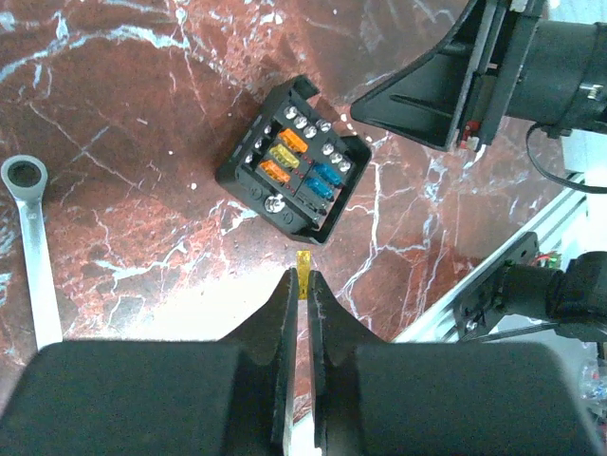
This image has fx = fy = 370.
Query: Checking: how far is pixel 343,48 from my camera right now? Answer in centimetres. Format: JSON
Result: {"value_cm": 30.3}
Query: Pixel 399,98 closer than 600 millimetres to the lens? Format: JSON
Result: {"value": true}
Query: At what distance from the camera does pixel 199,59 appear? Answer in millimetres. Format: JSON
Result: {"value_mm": 235}
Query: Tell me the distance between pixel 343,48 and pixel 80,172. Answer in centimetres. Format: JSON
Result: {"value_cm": 21.9}
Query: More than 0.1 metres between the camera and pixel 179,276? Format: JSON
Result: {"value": true}
